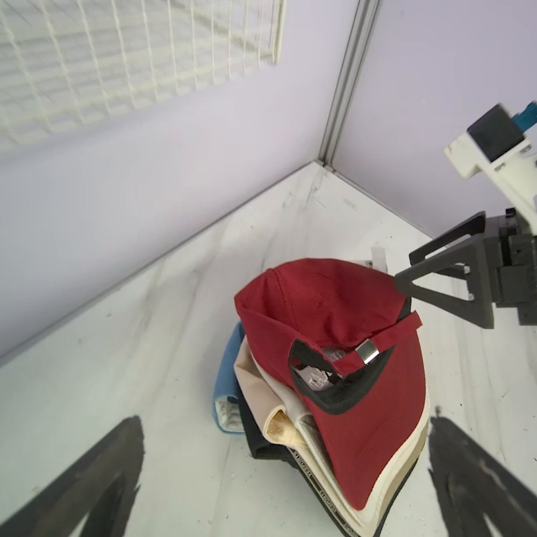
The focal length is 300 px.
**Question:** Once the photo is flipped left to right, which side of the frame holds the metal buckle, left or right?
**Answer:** Left

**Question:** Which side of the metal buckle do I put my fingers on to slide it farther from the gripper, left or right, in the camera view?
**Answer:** Left

